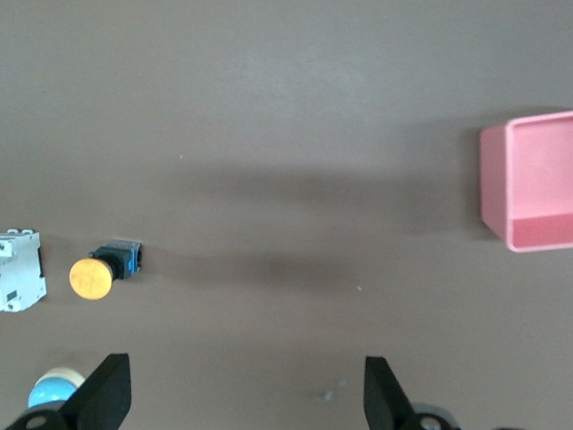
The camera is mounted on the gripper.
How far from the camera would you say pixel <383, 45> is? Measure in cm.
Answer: 37.2
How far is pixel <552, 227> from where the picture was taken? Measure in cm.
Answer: 36.7
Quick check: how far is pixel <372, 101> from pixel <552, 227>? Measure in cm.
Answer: 20.2
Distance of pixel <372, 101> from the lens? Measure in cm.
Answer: 38.3
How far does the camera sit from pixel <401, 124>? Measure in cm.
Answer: 38.6
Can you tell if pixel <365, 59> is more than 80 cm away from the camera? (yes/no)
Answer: no
